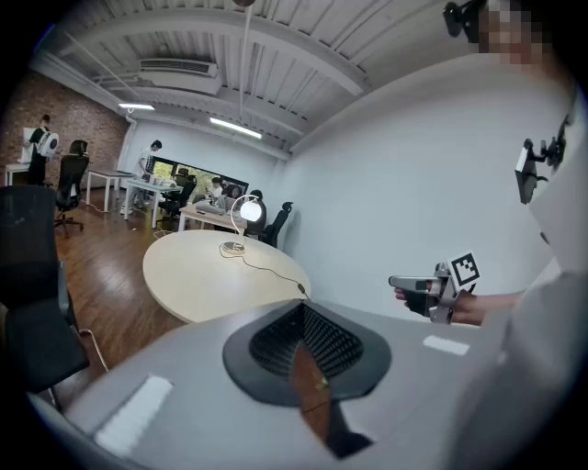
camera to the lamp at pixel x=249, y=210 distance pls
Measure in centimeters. 81.8 cm
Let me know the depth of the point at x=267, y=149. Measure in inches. 134.6 in
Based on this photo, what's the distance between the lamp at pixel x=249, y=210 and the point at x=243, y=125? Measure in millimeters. 3944 mm
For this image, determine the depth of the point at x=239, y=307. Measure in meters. 0.475 m
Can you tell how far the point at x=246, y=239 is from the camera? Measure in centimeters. 121.1 cm
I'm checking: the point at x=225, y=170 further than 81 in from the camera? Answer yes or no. yes
